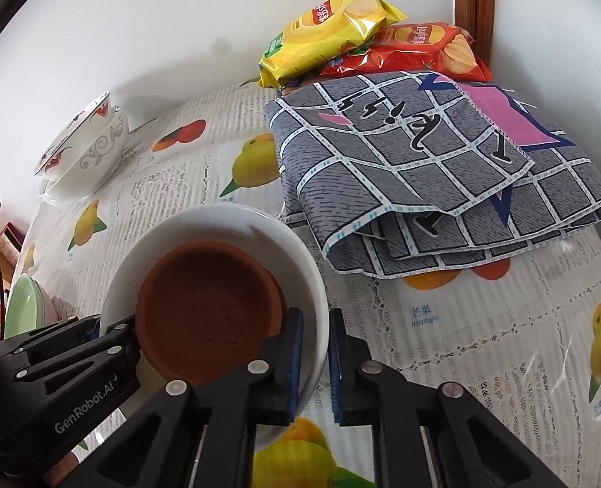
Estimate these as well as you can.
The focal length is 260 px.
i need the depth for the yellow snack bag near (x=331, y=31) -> 21.3 centimetres
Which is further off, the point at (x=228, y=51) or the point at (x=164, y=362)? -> the point at (x=228, y=51)
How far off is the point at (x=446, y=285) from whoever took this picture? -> 14.2 centimetres
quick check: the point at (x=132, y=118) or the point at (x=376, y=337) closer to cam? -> the point at (x=376, y=337)
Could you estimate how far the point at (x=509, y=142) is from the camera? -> 14.5 centimetres
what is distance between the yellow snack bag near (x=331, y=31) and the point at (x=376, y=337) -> 29.1 centimetres
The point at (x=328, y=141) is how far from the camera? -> 14.6 centimetres
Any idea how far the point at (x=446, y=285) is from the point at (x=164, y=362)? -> 16.3 centimetres
